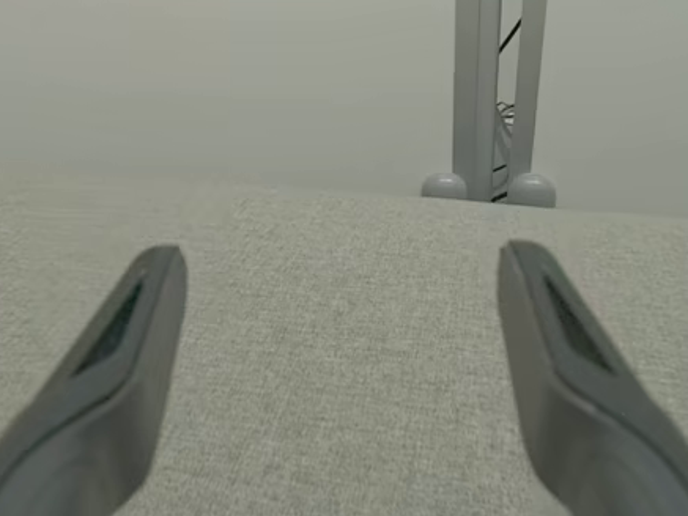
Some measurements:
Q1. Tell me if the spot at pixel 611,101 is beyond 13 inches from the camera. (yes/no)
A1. yes

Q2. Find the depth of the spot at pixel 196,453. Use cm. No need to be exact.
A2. About 22 centimeters.

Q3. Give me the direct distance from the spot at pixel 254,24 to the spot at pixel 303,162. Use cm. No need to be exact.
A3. roughly 13 centimeters

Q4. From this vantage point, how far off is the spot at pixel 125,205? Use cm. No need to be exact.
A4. Its depth is about 37 centimeters.

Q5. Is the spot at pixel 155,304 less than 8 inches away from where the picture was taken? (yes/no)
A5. yes

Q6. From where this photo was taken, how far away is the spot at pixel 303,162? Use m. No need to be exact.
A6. 0.68 meters.

